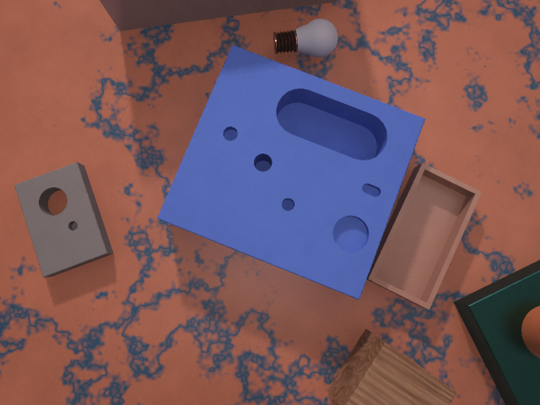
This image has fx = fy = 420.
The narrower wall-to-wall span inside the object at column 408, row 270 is 34 millimeters.
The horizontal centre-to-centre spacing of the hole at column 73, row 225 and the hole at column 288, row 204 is 130 millimeters.
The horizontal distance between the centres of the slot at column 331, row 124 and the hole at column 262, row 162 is 46 millimeters.
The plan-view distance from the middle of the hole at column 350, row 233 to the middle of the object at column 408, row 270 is 48 millimeters.
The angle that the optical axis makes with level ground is 83°.
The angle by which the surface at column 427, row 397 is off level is 0°.
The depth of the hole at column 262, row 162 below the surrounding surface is 19 millimeters.
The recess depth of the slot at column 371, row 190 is 4 millimeters.
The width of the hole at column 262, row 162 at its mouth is 10 millimeters.
